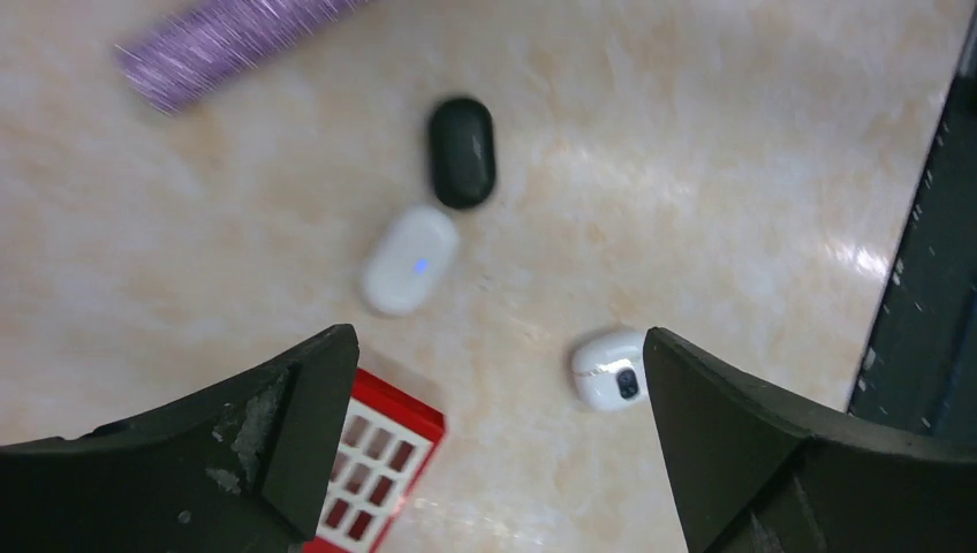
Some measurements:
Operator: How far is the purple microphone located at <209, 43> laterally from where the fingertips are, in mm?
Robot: 148 millimeters to the left to line up with the purple microphone located at <209, 43>.
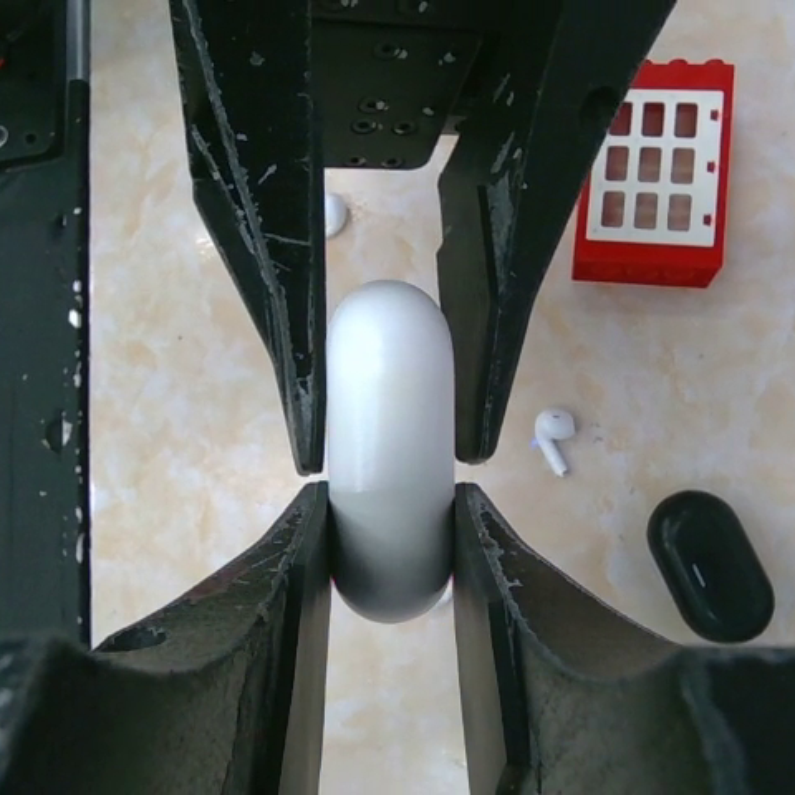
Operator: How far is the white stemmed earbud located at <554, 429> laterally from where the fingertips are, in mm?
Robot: 68 millimeters to the right to line up with the white stemmed earbud located at <554, 429>.
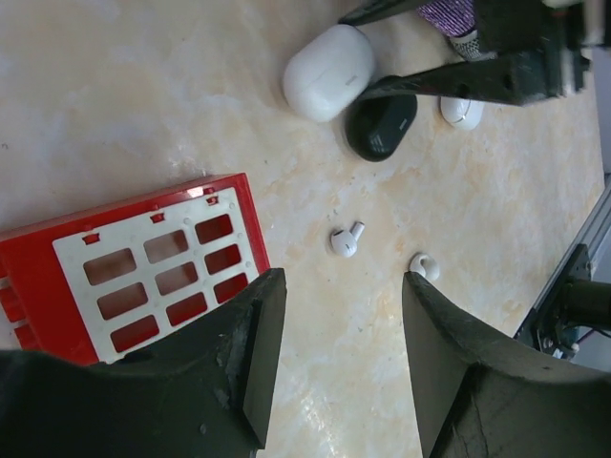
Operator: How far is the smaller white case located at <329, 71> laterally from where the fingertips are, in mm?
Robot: 6 millimeters to the left to line up with the smaller white case located at <329, 71>.
